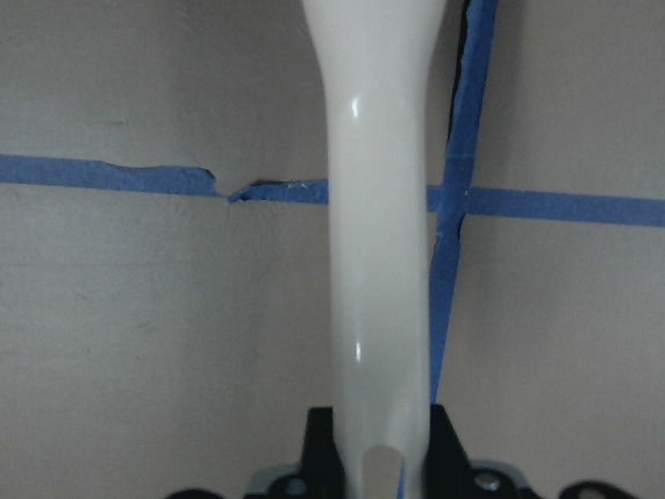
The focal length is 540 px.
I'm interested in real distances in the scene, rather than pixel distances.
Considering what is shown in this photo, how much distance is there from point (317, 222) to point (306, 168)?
20mm

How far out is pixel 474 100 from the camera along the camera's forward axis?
0.176m

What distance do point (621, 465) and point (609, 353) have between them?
59 millimetres

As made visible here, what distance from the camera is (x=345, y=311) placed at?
0.127 m

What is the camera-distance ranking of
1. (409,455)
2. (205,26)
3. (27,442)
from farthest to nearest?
(27,442), (205,26), (409,455)

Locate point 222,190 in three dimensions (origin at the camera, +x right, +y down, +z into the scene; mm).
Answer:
(-39, -21, 189)

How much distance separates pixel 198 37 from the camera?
17.1 centimetres

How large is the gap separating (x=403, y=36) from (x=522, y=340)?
0.136 metres

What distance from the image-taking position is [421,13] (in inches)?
4.71

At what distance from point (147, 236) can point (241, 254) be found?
0.113ft

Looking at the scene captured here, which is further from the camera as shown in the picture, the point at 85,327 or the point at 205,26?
the point at 85,327

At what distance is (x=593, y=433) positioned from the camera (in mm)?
225

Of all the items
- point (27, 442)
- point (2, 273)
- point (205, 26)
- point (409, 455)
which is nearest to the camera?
point (409, 455)

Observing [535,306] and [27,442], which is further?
[27,442]

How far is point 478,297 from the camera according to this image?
0.665 feet

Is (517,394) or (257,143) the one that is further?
(517,394)

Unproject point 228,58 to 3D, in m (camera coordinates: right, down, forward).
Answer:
(-0.034, -0.062, 0.173)

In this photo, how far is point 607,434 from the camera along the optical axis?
0.225 metres

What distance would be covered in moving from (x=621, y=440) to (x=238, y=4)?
22.6 cm

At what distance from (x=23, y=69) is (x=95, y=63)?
0.079 ft

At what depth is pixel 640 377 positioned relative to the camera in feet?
0.703

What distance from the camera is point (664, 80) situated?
17.3cm

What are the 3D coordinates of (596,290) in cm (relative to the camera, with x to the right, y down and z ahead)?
(10.0, 1.5, 20.1)
